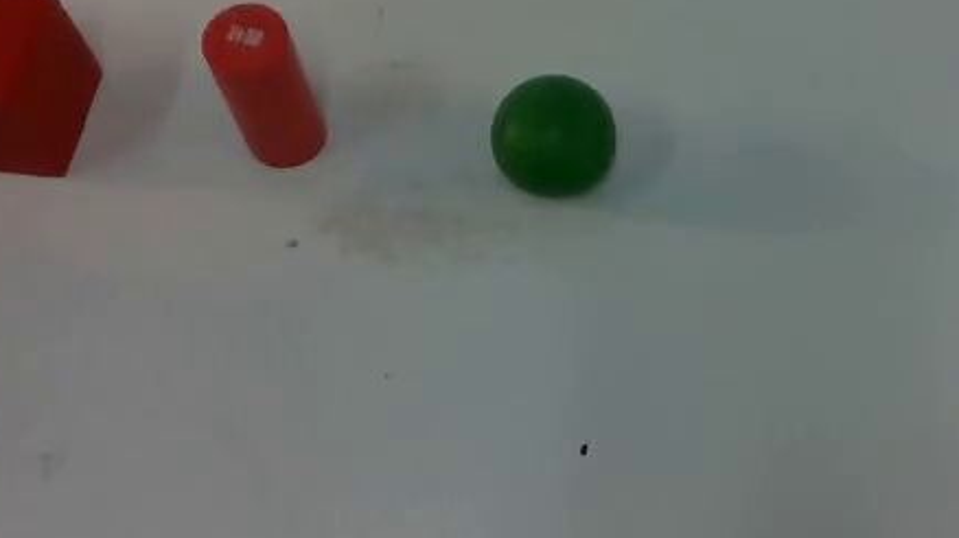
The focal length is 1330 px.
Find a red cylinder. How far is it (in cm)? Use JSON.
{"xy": [246, 44], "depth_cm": 44.1}
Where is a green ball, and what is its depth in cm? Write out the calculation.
Location: (552, 127)
Opposite edges: (491, 135), (614, 135)
Size in the image = 614 - 491 = 123 px
Physical size ≈ 4.3 cm
Distance = focal length × physical size / size in the image = 1330 × 4.3 / 123 = 46.5 cm
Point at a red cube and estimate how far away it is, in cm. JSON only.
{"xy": [33, 68], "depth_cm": 45.8}
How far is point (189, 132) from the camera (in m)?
0.497
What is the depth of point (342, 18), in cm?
52.3
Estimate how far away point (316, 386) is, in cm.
45.0
